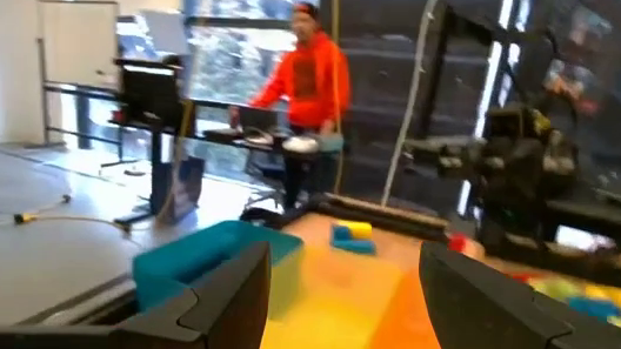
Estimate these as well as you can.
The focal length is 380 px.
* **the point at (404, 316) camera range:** 0.44 m
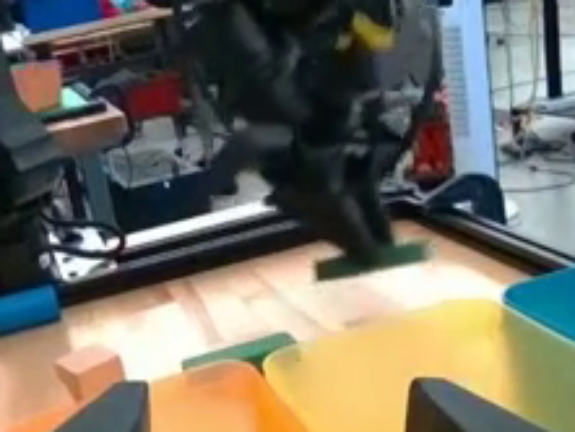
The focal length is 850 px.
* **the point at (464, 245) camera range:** 0.76 m
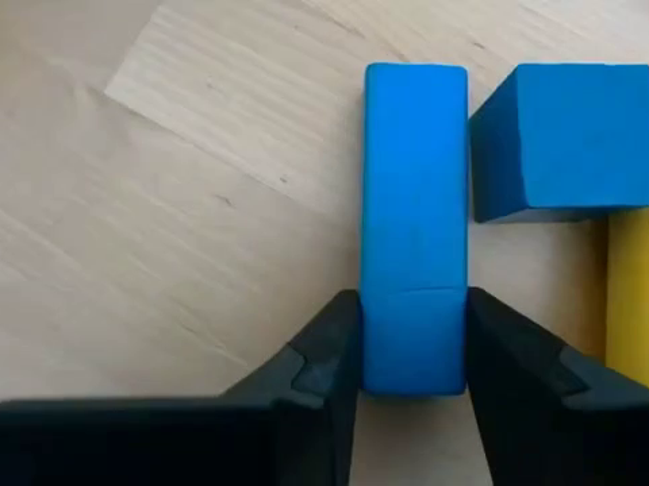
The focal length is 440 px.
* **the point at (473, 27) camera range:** 0.10 m
